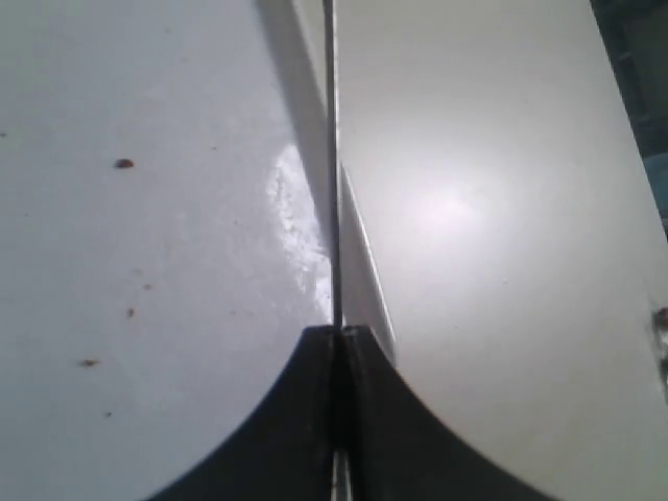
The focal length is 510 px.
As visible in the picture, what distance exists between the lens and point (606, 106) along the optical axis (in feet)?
1.917

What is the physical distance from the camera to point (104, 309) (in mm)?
157

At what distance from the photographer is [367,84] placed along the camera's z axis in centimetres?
28.1

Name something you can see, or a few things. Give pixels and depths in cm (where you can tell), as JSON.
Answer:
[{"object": "tray", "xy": [156, 261], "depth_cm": 17.2}, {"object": "skewer", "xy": [334, 157]}]

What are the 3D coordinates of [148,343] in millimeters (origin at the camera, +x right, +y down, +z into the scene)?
(-58, 37, 164)

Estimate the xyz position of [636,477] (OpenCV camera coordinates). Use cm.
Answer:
(25.0, 20.6, 42.6)

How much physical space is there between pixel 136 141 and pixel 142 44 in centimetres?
3.8

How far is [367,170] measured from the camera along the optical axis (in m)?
0.265

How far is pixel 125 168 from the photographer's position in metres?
0.172

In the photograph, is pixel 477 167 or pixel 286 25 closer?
pixel 286 25

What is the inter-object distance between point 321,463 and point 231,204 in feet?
0.468

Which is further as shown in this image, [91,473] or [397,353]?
[397,353]

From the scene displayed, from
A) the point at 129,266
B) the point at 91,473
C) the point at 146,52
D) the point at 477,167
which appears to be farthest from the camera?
the point at 477,167

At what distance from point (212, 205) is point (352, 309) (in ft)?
0.264

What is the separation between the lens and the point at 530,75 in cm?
44.7

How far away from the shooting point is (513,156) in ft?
1.273

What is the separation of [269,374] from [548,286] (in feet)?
0.867

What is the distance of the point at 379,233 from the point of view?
259mm
